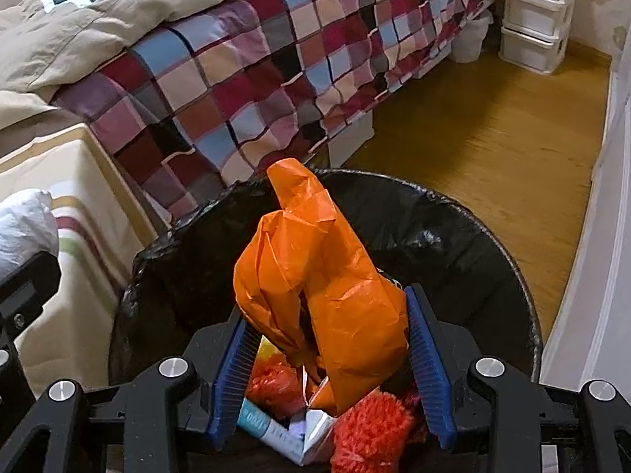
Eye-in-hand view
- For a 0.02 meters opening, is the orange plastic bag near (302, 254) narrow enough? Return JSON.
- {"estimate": false}
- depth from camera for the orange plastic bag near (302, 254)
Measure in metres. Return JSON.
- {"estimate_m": 0.093}
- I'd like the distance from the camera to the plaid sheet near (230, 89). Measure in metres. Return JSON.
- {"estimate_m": 0.565}
